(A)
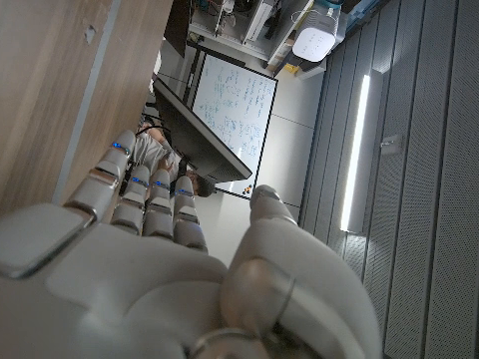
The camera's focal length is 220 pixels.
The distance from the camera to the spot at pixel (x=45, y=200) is 19 centimetres.
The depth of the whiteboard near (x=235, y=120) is 220 centimetres.
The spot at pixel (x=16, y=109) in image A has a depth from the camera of 13 centimetres.
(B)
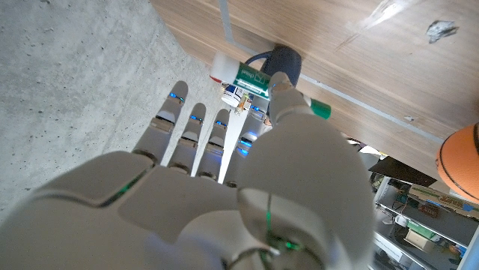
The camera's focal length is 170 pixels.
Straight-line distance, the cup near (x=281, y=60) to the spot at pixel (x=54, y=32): 39 centimetres.
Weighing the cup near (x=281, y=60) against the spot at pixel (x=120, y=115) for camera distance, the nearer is the cup near (x=281, y=60).
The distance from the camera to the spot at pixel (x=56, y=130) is 34 centimetres.
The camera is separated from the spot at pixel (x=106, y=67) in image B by 39 centimetres.
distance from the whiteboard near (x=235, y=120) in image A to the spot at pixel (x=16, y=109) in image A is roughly 213 centimetres
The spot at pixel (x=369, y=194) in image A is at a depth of 186 centimetres.
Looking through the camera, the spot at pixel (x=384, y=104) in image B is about 34 centimetres away.
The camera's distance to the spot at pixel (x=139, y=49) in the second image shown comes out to 45 centimetres.
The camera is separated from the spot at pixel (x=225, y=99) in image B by 97 centimetres.
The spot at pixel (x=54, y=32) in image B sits 28 centimetres from the camera.
